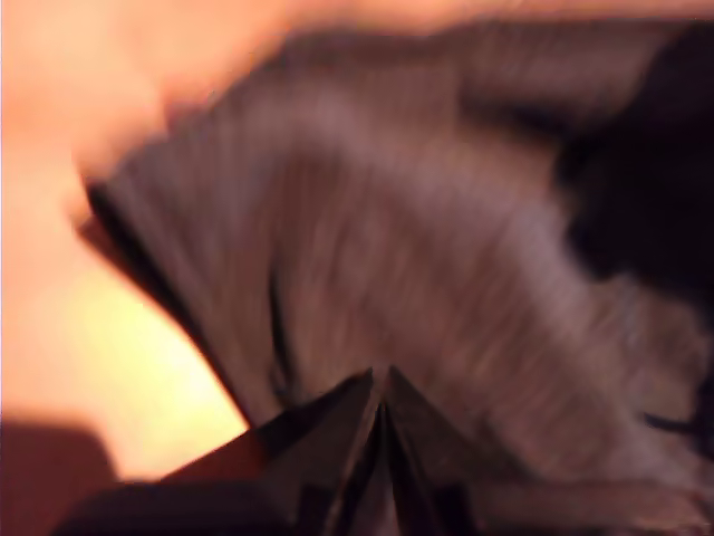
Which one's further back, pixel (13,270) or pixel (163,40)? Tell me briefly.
Pixel (163,40), by depth.
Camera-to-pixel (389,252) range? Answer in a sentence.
Pixel (389,252) sits about 0.169 metres away.
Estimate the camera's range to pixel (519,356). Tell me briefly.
Maybe 0.181 metres.
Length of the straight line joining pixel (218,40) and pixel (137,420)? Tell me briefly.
Looks like 0.128 metres.
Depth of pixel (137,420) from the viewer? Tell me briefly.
Looks like 0.141 metres.
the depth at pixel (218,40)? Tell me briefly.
About 0.177 metres.
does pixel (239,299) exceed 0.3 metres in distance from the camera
No
